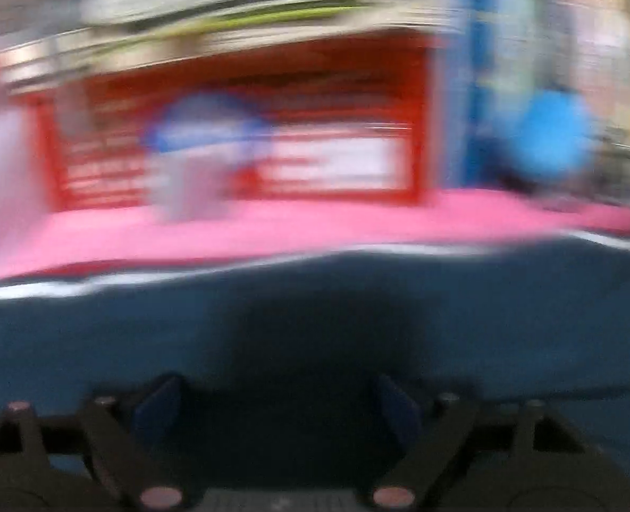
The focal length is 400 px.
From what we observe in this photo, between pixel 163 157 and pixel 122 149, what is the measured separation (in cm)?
4.8

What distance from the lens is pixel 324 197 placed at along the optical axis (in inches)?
12.46

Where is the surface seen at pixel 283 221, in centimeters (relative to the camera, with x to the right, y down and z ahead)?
(-2.3, -2.4, 28.3)

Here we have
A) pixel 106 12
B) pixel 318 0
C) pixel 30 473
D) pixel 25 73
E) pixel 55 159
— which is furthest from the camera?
pixel 55 159

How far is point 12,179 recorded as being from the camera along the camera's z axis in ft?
0.959

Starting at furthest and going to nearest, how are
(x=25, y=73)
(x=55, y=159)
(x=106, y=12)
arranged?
(x=55, y=159), (x=25, y=73), (x=106, y=12)

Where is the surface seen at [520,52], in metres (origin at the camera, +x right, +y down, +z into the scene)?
(0.172, -0.168, 0.263)

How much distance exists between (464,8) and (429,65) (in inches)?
2.41

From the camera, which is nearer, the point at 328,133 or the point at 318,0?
the point at 318,0

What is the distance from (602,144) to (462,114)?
161 millimetres

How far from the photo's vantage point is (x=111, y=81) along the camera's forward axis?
290mm

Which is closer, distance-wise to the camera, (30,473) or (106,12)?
(30,473)

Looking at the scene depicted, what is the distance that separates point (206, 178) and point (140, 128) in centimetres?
8.3

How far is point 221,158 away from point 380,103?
13.7 centimetres

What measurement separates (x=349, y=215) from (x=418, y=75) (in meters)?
0.119

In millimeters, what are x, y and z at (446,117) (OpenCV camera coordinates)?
(107, -112, 294)

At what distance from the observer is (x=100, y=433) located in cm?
7.3

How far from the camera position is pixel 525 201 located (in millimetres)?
300

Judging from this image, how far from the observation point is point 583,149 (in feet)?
0.810

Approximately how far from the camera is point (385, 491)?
0.060 meters

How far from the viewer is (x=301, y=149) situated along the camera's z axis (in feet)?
1.025

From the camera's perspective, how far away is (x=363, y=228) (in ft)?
0.889
